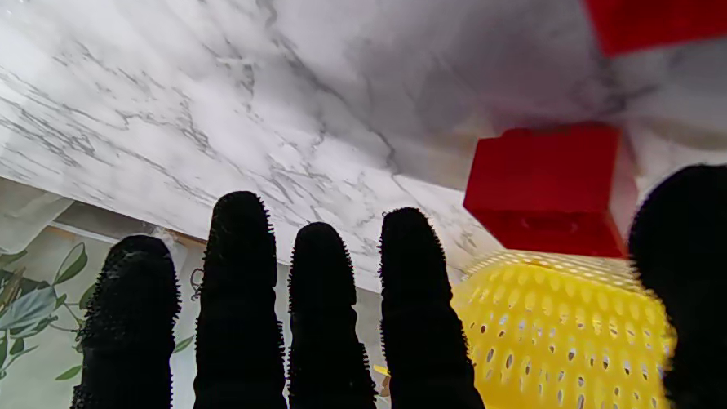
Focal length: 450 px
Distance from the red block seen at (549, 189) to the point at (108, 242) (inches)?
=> ~28.8 in
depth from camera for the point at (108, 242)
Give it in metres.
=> ~0.680 m
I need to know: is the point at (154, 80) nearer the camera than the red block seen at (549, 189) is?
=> no
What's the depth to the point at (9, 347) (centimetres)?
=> ~60.4 cm
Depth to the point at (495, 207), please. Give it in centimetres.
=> ~10.7 cm
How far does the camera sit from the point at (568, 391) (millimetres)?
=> ~171 mm
